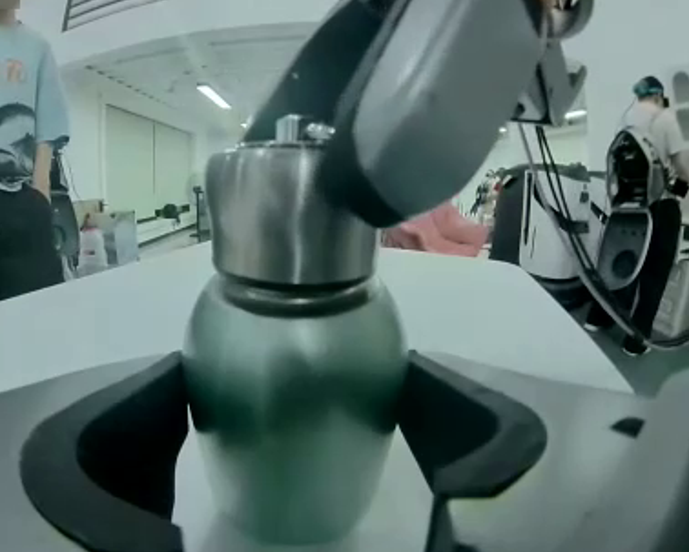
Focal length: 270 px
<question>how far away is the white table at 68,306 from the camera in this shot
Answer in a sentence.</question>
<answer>The estimated depth of the white table at 68,306 from the camera is 20.3 cm.</answer>
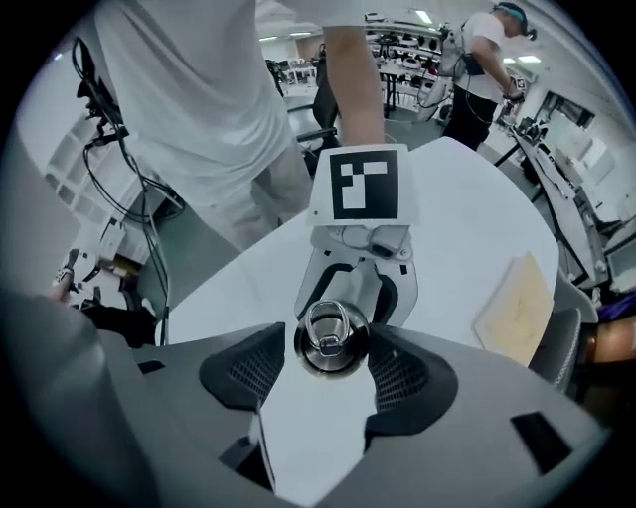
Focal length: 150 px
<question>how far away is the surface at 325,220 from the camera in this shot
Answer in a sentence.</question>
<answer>The estimated depth of the surface at 325,220 from the camera is 11.2 cm.</answer>
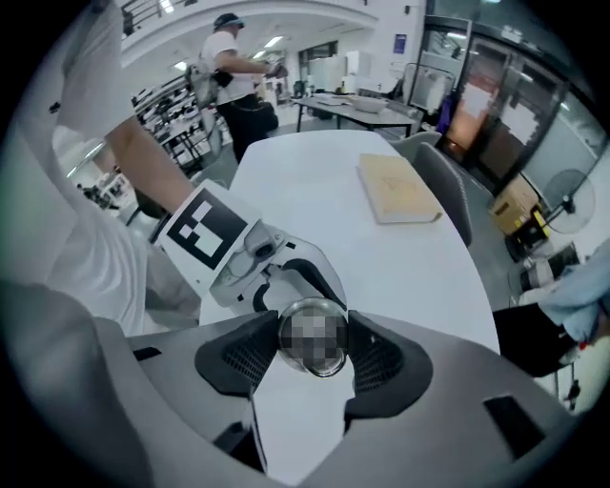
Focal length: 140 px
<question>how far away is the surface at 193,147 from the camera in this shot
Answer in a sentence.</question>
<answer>The estimated depth of the surface at 193,147 from the camera is 199.1 cm.</answer>
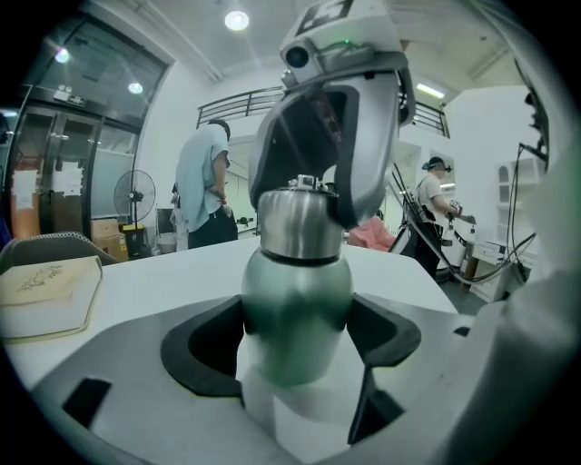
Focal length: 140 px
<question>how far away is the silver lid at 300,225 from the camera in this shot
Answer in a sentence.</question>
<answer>The estimated depth of the silver lid at 300,225 from the camera is 6.9 cm.</answer>
